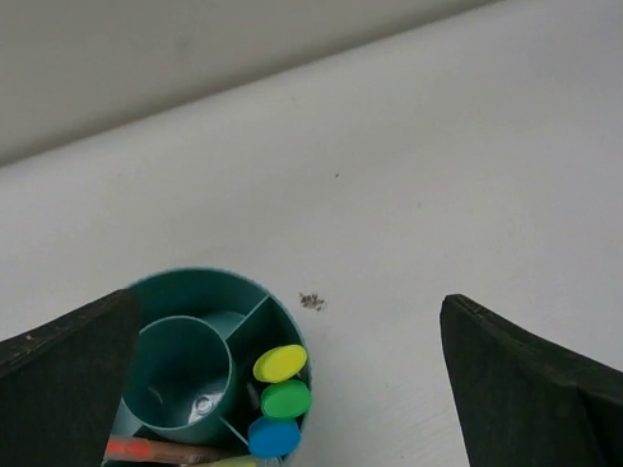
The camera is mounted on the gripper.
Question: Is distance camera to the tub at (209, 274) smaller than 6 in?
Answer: no

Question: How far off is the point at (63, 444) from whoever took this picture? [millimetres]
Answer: 103

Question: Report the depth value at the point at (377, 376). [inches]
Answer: 15.0

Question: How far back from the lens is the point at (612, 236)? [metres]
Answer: 0.446

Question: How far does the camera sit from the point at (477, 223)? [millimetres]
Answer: 451

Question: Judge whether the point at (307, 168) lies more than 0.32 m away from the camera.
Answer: yes

